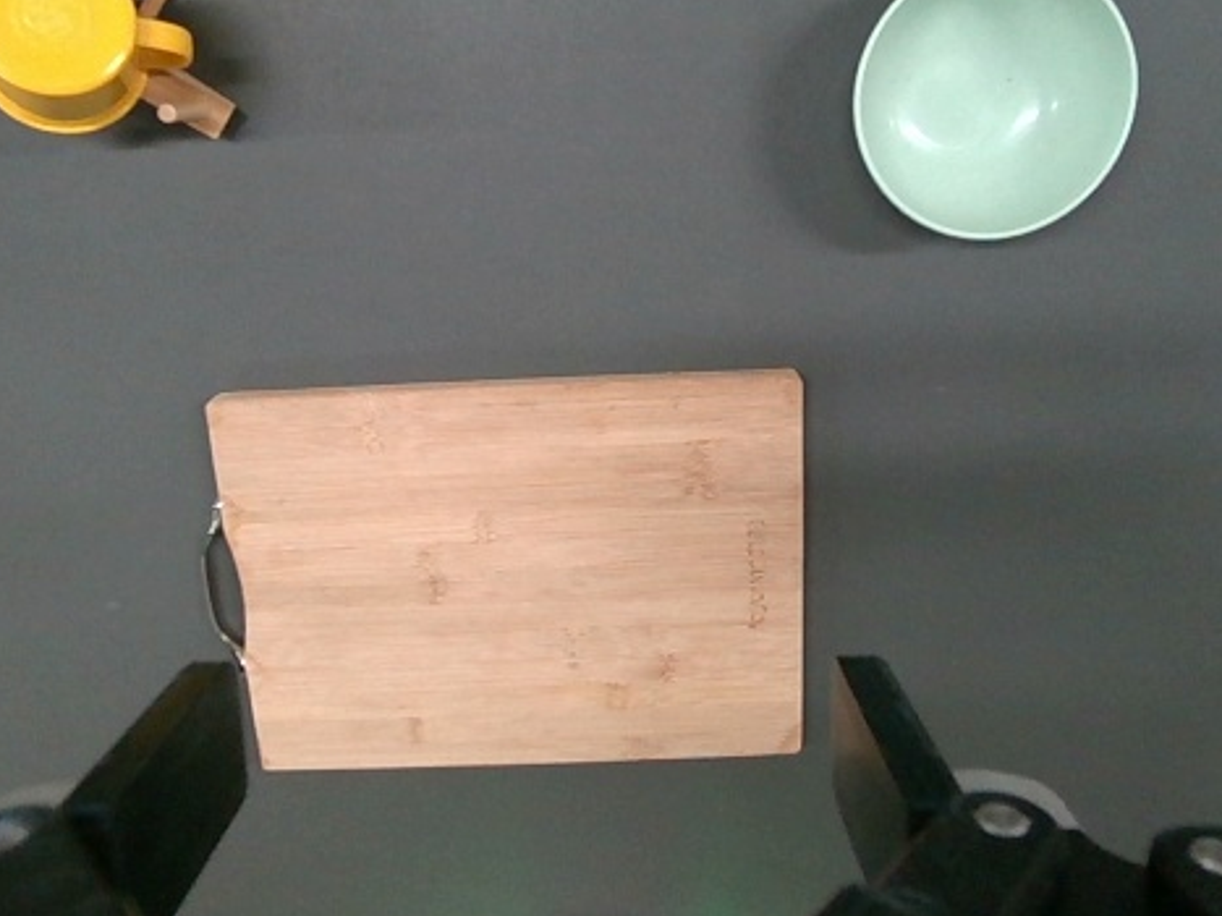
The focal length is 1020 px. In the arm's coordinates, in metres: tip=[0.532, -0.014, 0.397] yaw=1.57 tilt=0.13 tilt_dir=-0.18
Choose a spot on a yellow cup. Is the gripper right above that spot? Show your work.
Yellow cup: at (64, 53)
Spot straight below the gripper: (601, 298)
Error right in the picture ≈ -0.224 m
Error up in the picture ≈ 0.129 m
Picture right, in the arm's axes = (cos(yaw), sin(yaw)) = (cos(1.57), sin(1.57)) = (0.001, 1.000)
Picture up, in the arm's axes = (-sin(yaw), cos(yaw)) = (-1.000, 0.001)
Move = error right · picture right + error up · picture up = -0.224 · (0.001, 1.000) + 0.129 · (-1.000, 0.001) = (-0.129, -0.224) m
Goal = tip + move = (0.532, -0.014) + (-0.129, -0.224) = (0.403, -0.238) m
Distance to move = √((-0.129)² + (-0.224)²) = 0.258 m
Lined up (within 0.02 m)? 0.258 ≥ 0.02, so no
